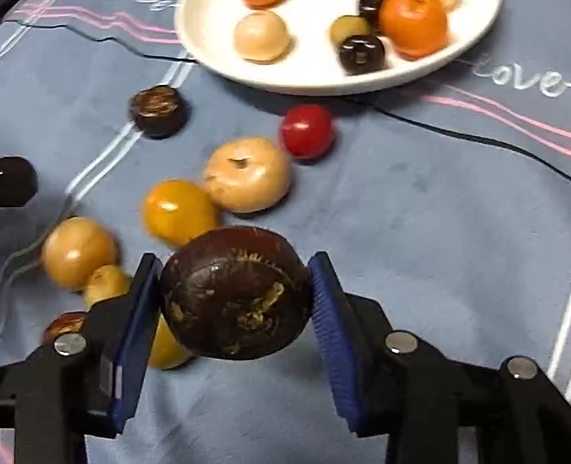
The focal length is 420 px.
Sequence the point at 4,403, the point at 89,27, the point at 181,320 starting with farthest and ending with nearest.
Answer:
the point at 89,27, the point at 181,320, the point at 4,403

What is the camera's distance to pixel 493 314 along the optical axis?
17.6 cm

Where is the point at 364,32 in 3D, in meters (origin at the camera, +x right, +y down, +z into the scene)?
(0.055, -0.128, 0.248)

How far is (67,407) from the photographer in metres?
0.06

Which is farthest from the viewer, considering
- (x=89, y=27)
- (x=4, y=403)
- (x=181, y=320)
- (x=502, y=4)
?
(x=89, y=27)

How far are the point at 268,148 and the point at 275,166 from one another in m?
0.01

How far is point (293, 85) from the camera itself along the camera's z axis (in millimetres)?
224

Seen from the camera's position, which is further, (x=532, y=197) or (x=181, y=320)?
(x=532, y=197)

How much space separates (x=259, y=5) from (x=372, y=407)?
323 mm

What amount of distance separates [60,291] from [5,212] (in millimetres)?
102

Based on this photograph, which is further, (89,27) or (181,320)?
(89,27)

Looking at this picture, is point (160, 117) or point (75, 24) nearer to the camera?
point (160, 117)

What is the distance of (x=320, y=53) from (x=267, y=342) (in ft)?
0.74

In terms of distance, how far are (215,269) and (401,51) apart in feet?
0.68

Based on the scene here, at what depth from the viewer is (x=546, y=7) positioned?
0.807 feet

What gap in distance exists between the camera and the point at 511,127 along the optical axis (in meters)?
0.21

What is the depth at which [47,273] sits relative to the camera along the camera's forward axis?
0.24 metres

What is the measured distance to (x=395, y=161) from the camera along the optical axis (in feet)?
0.74

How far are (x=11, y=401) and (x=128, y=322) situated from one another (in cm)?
3.2

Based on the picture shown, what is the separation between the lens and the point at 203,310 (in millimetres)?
103

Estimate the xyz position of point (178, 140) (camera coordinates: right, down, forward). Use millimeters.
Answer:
(-73, -62, 275)

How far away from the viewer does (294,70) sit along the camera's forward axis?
270 millimetres

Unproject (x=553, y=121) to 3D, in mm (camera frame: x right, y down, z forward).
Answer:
(164, -57, 209)
